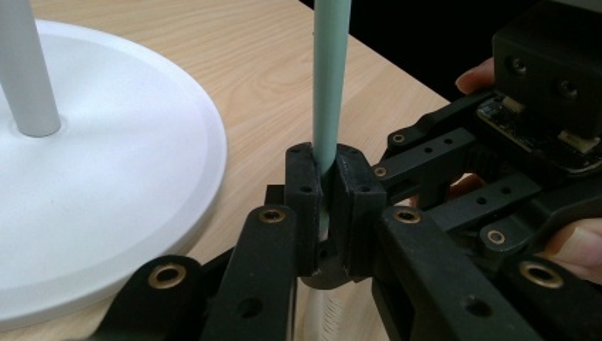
Next: depth of pixel x=308, y=127 minus depth of pixel x=291, y=243. Use centimeters.
Around 21.1 cm.
Next: depth of pixel x=297, y=191 minus depth of pixel x=264, y=311. Use centimeters.
Around 3.4 cm.
Next: depth of pixel x=95, y=34 minus depth of pixel x=287, y=222. Use centimeters.
Around 15.9 cm.
So how far away from us is pixel x=432, y=235 in this picture (centimeters)?
Around 6.8 cm.
What is the Euclidean distance between pixel x=297, y=191 and pixel x=308, y=127 (centimeters)?
Around 19.9 cm.
I'm wondering how far pixel x=432, y=235 is from pixel x=264, y=311. Use centimeters.
Around 4.1 cm.
How much is the distance from pixel x=95, y=34 to pixel x=291, y=243 (centimeters)?
Around 25.6 cm.
